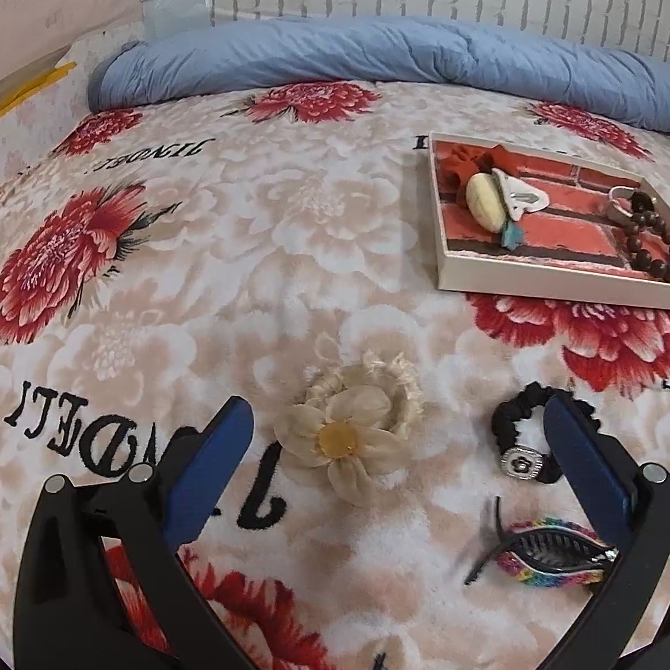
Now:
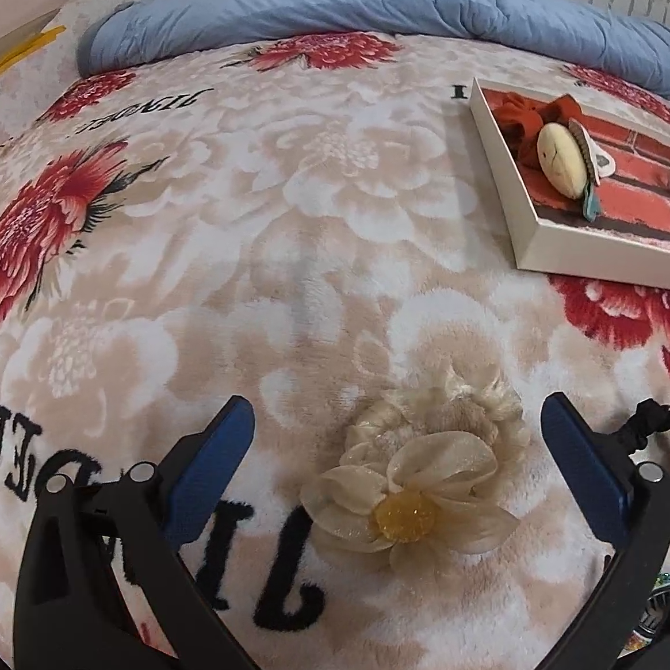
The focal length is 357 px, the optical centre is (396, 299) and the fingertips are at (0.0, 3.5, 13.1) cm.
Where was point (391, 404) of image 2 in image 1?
[334, 374]
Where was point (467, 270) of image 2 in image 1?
[400, 291]
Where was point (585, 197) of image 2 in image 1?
[503, 232]
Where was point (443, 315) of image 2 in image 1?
[378, 322]
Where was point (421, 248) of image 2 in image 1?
[368, 276]
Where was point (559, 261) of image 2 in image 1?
[472, 283]
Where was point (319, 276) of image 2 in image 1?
[294, 296]
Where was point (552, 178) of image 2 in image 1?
[477, 218]
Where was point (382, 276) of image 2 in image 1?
[338, 296]
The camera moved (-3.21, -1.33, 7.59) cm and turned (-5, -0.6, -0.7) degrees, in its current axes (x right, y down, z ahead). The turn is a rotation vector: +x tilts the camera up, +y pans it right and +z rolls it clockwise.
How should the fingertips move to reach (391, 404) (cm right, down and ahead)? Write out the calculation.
Match in image 1: (334, 374)
Lens distortion: small
Corrected for the turn = (334, 374) rotated by (5, 0.6, 0.7) degrees = (338, 341)
Parallax in y = 341 - 404 = -63 px
Pixels from centre = 341 - 299 = 42 px
Depth = (focal length * move down - pixels from centre * move ahead) / parallax = (357 * (-1.33) - 42 * 7.59) / (-63) = (-474.81 - 318.78) / (-63) = -793.59 / (-63) = 12.6 cm
Right of the camera = (x - centre x) * depth / focal length = (391 - 396) * 12.6 / 357 = -0.2 cm
Down from the camera = (y - centre y) * depth / focal length = (404 - 299) * 12.6 / 357 = 3.7 cm
Offset = (right, down, depth) - fingertips = (-0.2, 3.7, 12.6) - (0.0, 3.5, 13.1) = (-0.2, 0.2, -0.5) cm
Between the fingers? yes
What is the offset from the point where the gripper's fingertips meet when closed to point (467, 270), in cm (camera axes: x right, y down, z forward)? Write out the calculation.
Match in image 1: (400, 291)
Lens distortion: small
Corrected for the turn = (400, 291) rotated by (5, 0.6, 0.7) degrees = (404, 260)
Parallax in x = 404 - 467 = -63 px
Pixels from centre = 404 - 396 = 8 px
Depth = (focal length * move right - pixels from centre * move ahead) / parallax = (357 * (-3.21) - 8 * 7.59) / (-63) = (-1145.97 - 60.72) / (-63) = -1206.69 / (-63) = 19.2 cm
Right of the camera = (x - centre x) * depth / focal length = (467 - 396) * 19.2 / 357 = 3.8 cm
Down from the camera = (y - centre y) * depth / focal length = (270 - 299) * 19.2 / 357 = -1.6 cm
Offset = (right, down, depth) - fingertips = (3.8, -1.6, 19.2) - (0.0, 3.5, 13.1) = (3.8, -5.1, 6.1) cm
Between the fingers? no
